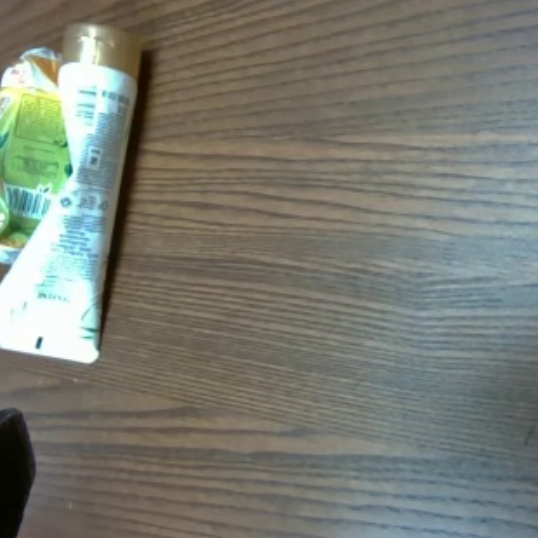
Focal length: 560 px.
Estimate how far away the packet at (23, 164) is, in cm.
36.8
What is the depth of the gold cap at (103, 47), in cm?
32.7
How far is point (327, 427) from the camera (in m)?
0.308
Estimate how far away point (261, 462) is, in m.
0.322
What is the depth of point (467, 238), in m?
0.285
